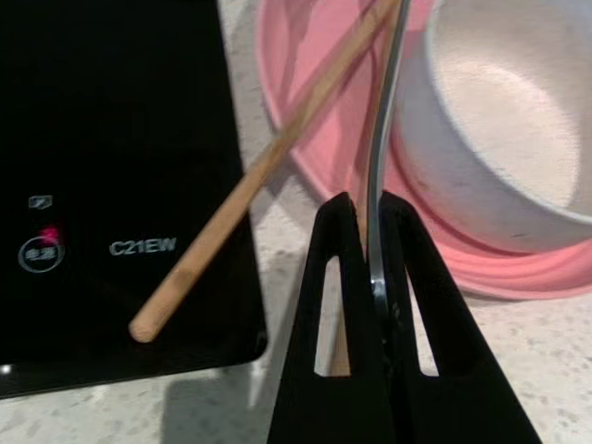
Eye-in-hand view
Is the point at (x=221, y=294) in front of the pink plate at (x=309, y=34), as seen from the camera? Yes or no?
Yes
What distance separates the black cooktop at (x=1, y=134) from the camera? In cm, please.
20.2
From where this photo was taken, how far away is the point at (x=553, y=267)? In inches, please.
8.2
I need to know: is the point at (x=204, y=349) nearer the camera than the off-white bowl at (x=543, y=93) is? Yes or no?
Yes
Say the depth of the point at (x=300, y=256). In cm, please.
21.3
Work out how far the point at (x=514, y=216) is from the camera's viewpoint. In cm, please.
17.9
